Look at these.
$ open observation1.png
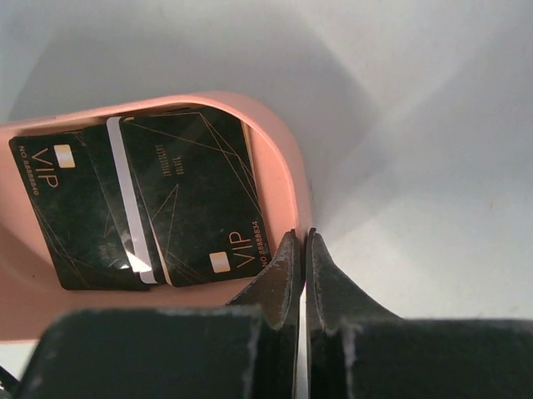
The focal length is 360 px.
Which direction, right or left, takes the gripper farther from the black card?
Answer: right
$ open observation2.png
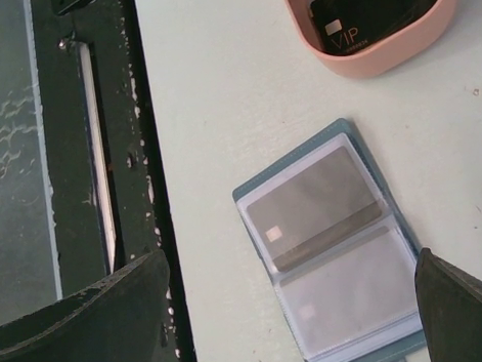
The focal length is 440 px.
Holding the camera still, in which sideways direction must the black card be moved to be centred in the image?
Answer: left
